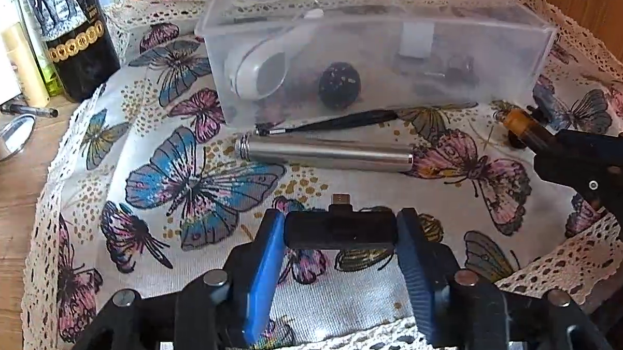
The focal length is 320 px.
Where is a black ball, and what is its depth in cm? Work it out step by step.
Position in the image: (338, 85)
Edge pixels: (317, 86), (360, 86)
Size in pixels = 360 − 317 = 43 px
Actual size ≈ 2.9 cm
Distance = focal length × actual size ÷ size in pixels = 320 × 2.9 ÷ 43 = 21.6 cm
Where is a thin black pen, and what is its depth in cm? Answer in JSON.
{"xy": [368, 117], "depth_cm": 21.4}
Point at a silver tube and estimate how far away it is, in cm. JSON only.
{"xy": [326, 155], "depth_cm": 18.3}
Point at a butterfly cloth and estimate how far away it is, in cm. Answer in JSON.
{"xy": [197, 186], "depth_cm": 16.9}
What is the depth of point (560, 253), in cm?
14.0
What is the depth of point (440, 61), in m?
0.207
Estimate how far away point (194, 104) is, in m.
0.219
